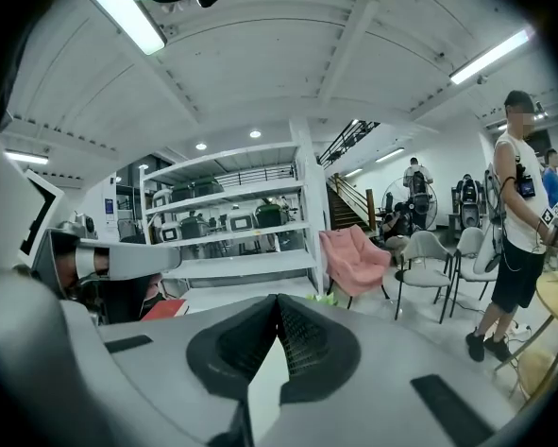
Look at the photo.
Work out how far the point at 362,264 is from the camera's viewpoint. Report lengths in feet. Tell me briefly.
Approximately 5.2 ft.

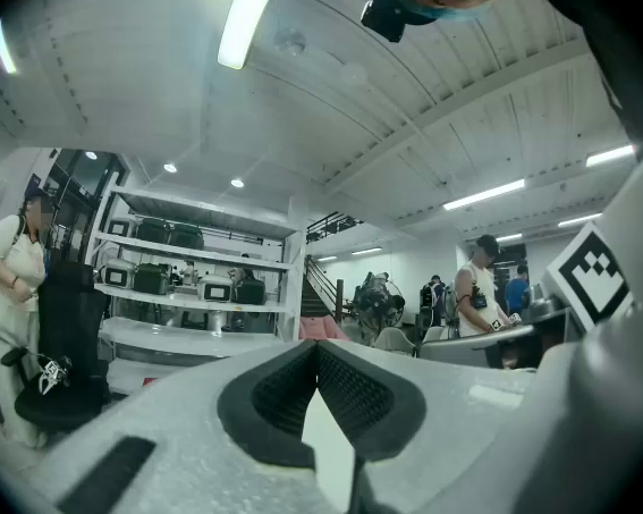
Work out how far the point at 199,132 is from the camera's viewpoint. Report lengths in feet. Tell me briefly.
Approximately 4.4 ft.

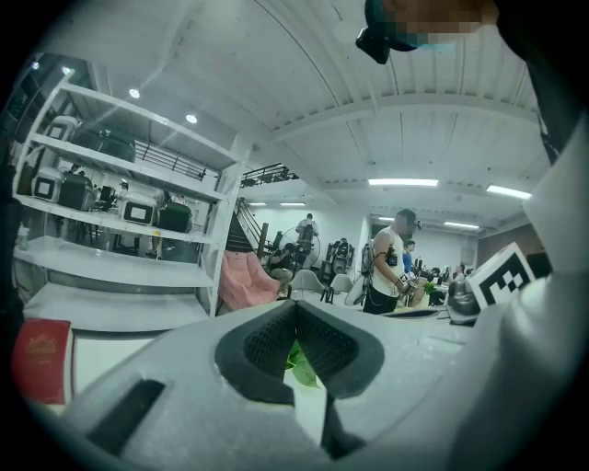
Work out how far the point at 412,195 is from the camera's viewpoint. Report lengths in feet. Tell me briefly.
Approximately 10.5 ft.

